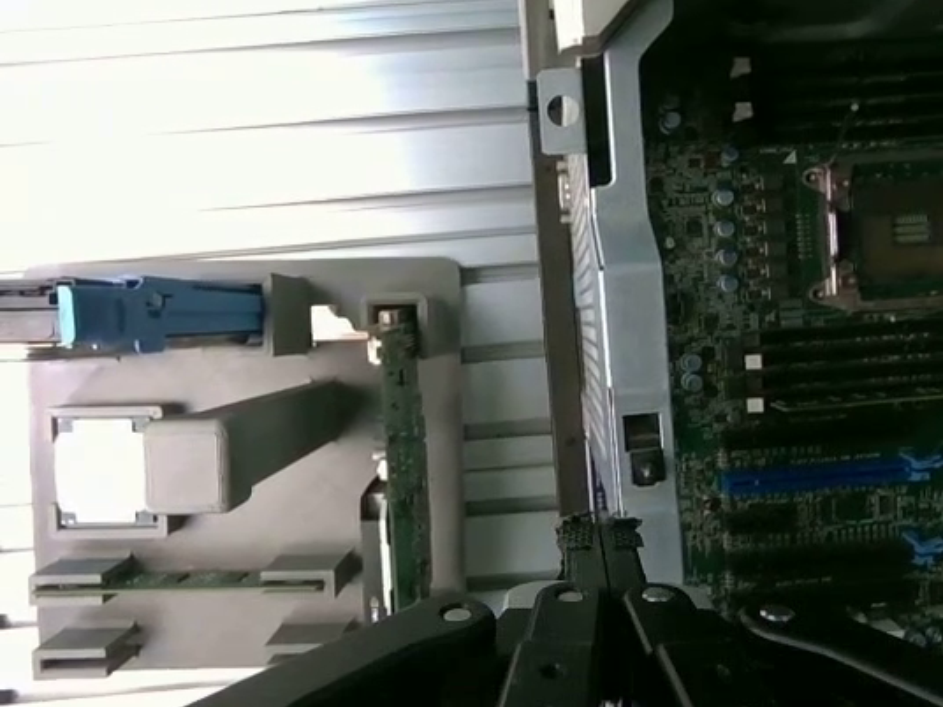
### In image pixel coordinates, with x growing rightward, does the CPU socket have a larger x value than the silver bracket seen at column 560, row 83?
yes

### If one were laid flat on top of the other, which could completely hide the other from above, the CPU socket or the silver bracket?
the CPU socket

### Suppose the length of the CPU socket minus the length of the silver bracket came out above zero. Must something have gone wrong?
no

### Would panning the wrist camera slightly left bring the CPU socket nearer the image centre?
no

